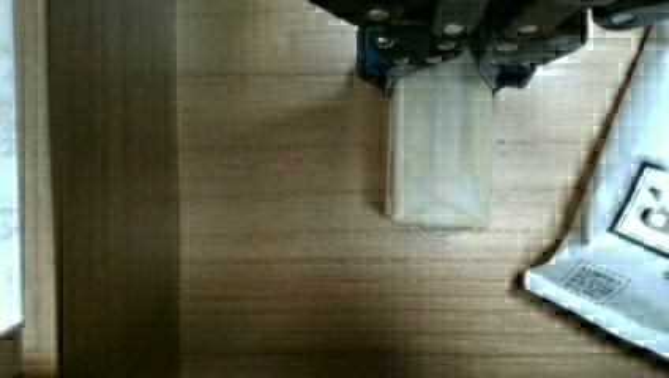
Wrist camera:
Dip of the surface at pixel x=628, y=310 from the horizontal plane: 37 deg
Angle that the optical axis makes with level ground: 86 deg
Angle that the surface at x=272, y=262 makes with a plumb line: 90 deg
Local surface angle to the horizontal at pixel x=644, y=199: 30 deg
